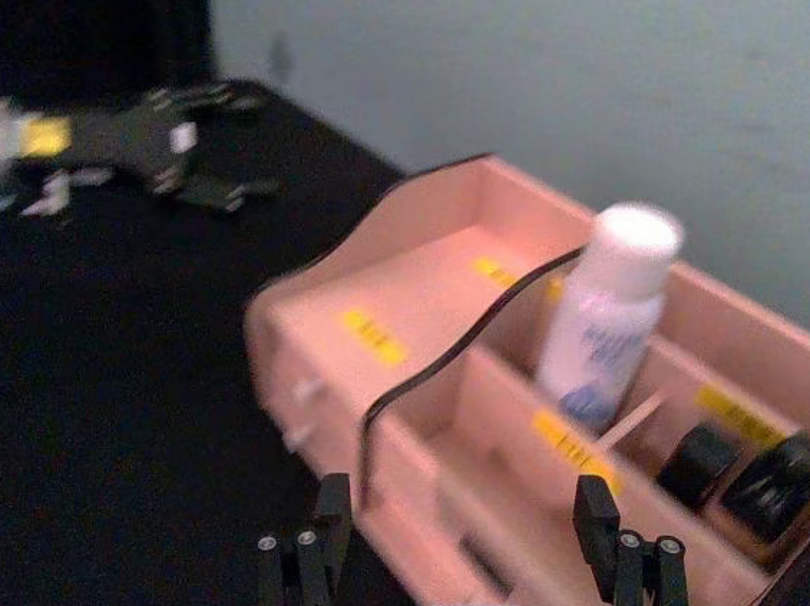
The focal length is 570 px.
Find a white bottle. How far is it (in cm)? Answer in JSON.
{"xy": [608, 311], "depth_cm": 23.4}
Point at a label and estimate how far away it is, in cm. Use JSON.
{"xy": [357, 320], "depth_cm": 32.8}
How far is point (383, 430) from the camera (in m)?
0.265
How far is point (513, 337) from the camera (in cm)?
31.5
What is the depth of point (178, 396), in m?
0.375
